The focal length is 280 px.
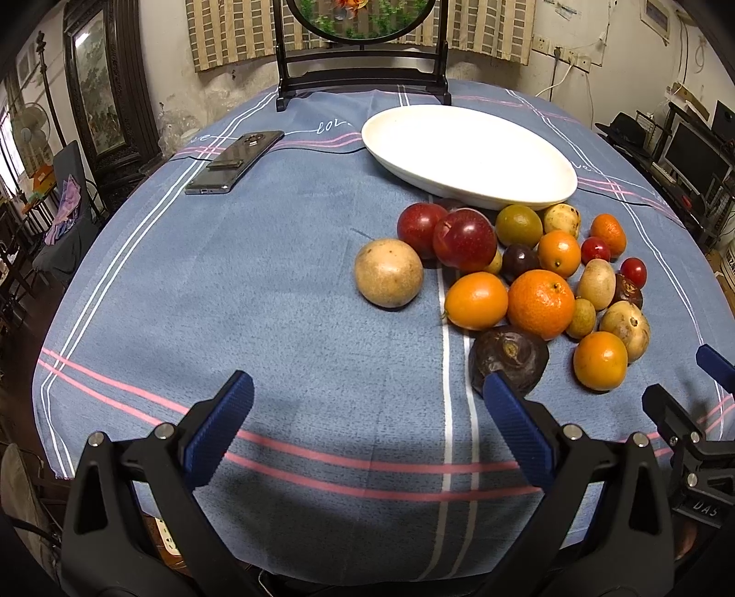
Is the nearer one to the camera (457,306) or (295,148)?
(457,306)

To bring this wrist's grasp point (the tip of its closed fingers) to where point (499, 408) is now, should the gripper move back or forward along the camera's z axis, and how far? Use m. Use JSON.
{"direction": "back", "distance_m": 0.038}

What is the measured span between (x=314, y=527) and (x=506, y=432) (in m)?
0.091

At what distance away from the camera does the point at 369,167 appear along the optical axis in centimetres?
27.8

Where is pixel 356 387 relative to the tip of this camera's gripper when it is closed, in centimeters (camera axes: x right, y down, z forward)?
(-0.5, 1.6, 1.2)

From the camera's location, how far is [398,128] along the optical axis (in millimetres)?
323

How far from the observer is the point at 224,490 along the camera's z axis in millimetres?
98

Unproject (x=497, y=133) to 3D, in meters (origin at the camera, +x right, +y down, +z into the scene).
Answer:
(0.188, -0.227, 0.330)

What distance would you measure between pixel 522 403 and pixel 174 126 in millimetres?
1714

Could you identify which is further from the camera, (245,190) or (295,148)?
(295,148)

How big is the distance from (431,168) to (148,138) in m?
1.509

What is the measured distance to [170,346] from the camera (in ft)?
0.510

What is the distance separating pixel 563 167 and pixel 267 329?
357mm

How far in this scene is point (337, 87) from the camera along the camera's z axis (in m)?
0.510

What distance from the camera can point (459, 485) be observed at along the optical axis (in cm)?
10.0

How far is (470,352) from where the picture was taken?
0.144m

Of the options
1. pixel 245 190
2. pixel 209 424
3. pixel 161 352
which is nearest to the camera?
pixel 209 424

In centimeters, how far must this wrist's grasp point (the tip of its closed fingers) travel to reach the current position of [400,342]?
3.6

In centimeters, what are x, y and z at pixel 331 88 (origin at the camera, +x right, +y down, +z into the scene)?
(-8.0, -45.3, 50.9)

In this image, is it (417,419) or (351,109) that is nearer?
(417,419)

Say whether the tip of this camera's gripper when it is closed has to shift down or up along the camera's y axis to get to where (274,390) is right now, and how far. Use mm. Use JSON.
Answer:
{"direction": "down", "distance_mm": 19}

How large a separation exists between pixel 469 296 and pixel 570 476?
0.372ft

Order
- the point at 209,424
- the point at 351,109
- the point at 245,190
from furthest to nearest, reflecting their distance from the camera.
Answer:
the point at 351,109 → the point at 245,190 → the point at 209,424

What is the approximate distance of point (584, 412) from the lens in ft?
0.393

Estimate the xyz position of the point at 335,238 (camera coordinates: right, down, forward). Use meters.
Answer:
(-0.025, -0.041, 0.215)

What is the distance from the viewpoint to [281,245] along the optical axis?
0.213 meters

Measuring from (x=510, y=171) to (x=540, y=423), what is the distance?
0.301 m
